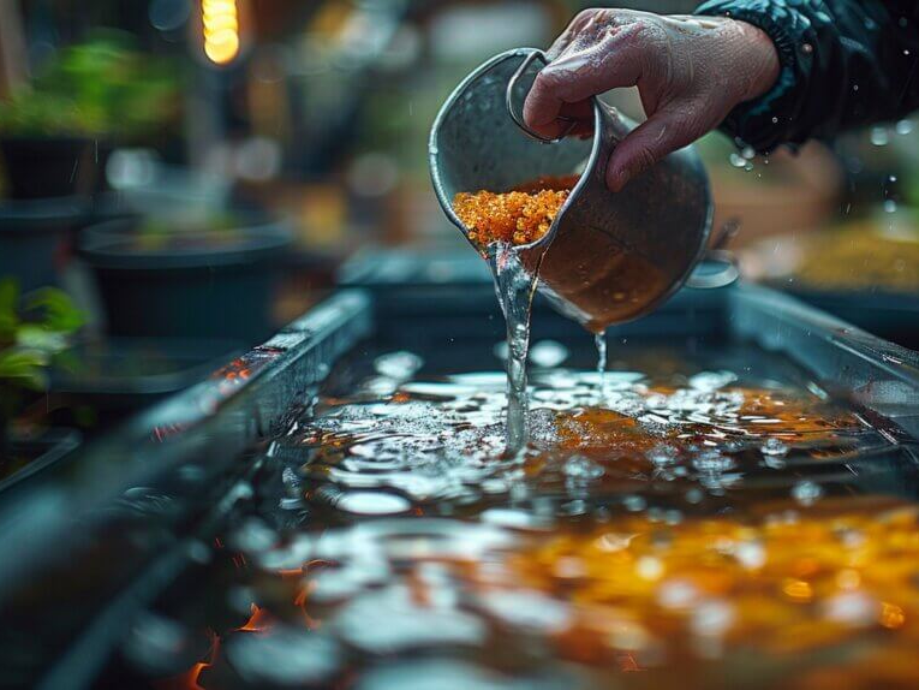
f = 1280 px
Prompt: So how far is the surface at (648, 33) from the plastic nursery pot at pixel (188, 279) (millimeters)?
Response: 968 millimeters.

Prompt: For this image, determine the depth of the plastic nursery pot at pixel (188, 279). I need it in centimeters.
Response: 168.9 centimeters.

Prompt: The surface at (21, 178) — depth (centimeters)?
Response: 151.1 centimeters.

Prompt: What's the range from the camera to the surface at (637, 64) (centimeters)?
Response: 91.1 centimeters.

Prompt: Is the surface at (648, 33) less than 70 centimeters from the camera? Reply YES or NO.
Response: NO.

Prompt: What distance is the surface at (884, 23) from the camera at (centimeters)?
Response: 111.2 centimeters.

